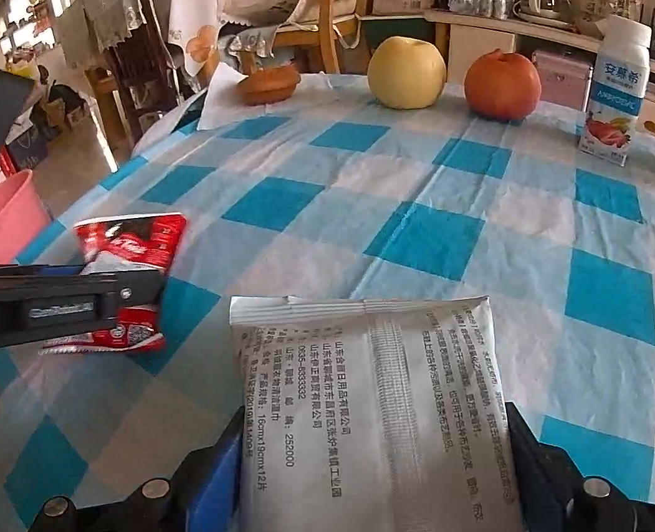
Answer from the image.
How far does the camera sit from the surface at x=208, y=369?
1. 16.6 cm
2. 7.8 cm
1.
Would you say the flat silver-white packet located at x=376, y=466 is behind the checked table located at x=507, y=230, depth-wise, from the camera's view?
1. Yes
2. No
2.
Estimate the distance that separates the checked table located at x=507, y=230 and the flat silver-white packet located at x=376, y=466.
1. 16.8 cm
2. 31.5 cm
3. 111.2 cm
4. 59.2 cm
1.
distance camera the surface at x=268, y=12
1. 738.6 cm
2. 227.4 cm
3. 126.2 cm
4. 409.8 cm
3.
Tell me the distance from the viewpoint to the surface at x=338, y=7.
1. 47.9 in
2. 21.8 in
1.
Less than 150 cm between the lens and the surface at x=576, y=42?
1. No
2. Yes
2.
